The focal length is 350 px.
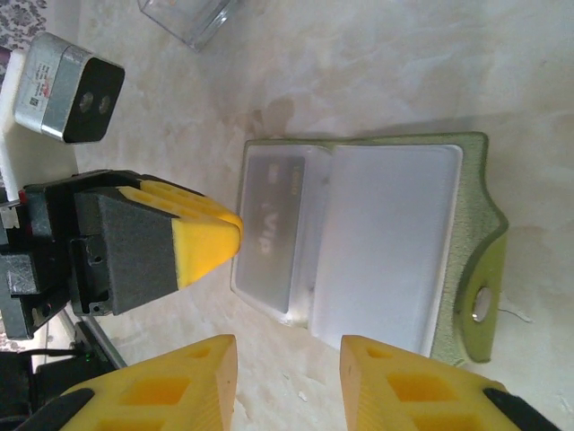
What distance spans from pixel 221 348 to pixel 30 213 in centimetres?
12.0

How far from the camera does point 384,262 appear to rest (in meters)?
0.152

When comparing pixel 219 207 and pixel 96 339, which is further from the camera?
pixel 96 339

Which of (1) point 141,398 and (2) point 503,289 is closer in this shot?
(1) point 141,398

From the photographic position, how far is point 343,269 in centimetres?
16.8

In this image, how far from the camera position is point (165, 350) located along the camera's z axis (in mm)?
328

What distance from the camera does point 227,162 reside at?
0.260 meters

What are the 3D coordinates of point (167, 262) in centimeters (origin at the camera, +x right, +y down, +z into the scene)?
(-5.6, 2.0, 16.5)

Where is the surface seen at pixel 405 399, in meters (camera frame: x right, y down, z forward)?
(0.024, 0.036, 0.070)

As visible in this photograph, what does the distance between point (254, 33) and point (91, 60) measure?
0.122 m

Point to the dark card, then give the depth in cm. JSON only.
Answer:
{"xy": [270, 225], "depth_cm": 20.8}

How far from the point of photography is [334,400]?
187 mm

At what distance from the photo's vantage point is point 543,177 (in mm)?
123

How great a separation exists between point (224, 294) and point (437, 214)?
0.173 m

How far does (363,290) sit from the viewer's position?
6.26 inches

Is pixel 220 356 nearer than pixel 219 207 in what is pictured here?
Yes

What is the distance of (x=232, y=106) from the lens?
25.7cm

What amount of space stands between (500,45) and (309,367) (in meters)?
0.179
